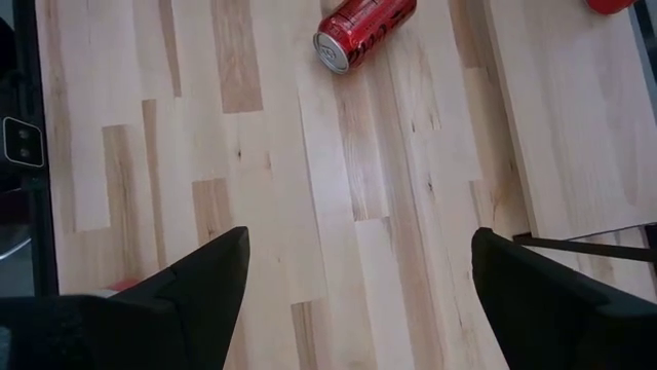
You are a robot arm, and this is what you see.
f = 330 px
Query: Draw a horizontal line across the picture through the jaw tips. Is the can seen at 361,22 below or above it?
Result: Above.
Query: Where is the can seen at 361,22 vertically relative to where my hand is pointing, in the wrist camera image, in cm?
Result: Up 9.6 centimetres.
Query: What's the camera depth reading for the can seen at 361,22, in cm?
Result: 35.5 centimetres.
